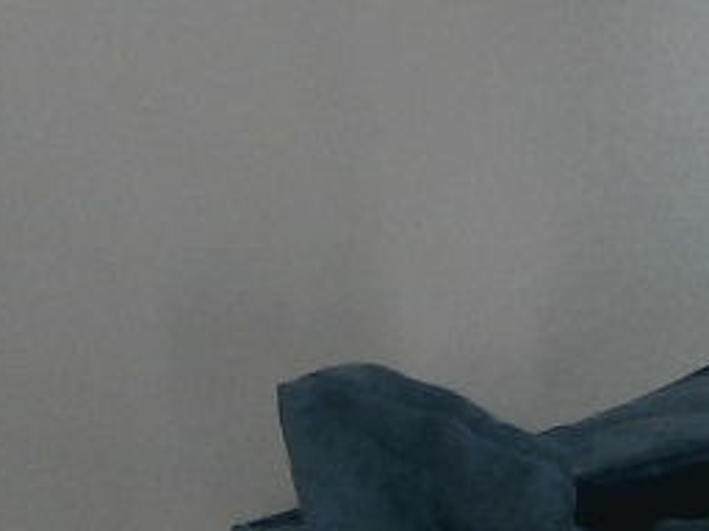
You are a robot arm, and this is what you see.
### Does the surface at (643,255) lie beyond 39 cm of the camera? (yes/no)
No

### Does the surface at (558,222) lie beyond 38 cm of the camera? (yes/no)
No

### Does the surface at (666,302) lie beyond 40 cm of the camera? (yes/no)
No

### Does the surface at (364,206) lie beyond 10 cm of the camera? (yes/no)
Yes

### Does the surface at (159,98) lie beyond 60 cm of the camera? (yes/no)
No

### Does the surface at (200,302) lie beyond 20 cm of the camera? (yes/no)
Yes

